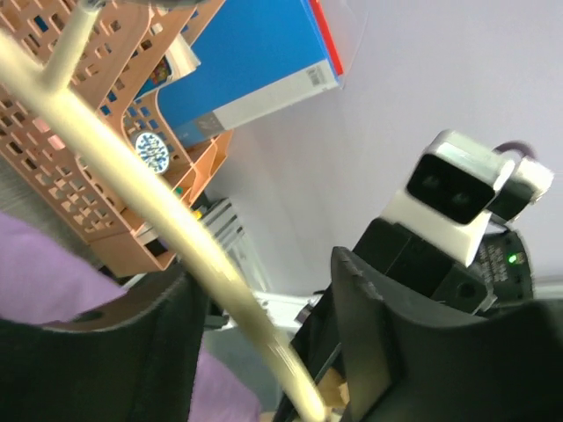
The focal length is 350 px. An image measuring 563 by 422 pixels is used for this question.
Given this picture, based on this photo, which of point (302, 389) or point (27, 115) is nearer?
point (302, 389)

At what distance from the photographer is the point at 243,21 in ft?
1.410

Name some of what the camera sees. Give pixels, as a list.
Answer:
- cream hanger [176, 231]

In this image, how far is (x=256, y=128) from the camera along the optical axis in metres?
0.667

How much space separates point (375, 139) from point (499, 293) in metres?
0.409

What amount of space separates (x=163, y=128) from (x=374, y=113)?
0.344 meters

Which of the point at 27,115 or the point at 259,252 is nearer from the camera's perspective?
the point at 27,115

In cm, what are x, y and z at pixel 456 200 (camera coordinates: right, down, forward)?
(9.5, -0.7, 18.7)

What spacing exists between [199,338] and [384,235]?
11.2 centimetres

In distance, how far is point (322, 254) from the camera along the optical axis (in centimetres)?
74.8

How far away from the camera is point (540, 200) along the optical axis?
561 millimetres

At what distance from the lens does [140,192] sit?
9.5 centimetres

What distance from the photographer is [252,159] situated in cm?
70.1

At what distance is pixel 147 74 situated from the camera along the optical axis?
36.0 cm

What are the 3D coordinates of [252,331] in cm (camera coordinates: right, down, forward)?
(-1.0, 4.0, 11.8)

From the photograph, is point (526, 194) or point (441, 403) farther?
point (526, 194)

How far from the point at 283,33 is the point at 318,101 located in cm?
18.3

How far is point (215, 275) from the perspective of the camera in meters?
0.109
